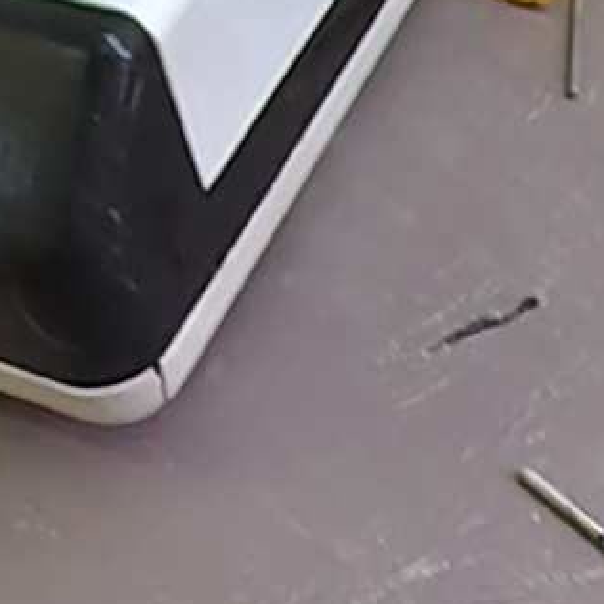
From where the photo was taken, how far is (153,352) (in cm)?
14.6

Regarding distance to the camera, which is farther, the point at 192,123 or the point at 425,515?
the point at 425,515

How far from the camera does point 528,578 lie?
15.4 centimetres

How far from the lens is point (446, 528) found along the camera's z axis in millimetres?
160

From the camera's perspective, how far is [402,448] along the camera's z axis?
16.8 cm

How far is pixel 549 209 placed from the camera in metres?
0.192

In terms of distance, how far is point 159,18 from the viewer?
0.425 ft

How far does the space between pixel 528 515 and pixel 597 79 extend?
8.9 cm

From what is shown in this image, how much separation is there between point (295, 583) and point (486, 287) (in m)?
0.057

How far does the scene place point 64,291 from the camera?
0.436ft

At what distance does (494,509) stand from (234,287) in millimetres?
49

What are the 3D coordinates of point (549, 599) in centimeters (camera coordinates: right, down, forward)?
(3.3, 4.0, 15.3)

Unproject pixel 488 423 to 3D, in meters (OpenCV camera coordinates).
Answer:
(0.028, 0.018, 0.169)

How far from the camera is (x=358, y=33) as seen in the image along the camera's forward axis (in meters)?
0.178

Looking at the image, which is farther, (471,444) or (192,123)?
(471,444)

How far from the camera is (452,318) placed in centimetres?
18.0

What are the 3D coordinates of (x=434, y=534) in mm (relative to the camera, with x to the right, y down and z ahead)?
(19, 33, 159)

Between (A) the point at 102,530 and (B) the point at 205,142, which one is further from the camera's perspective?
(A) the point at 102,530

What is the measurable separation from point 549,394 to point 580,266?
2.5 cm

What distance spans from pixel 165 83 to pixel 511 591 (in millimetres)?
81
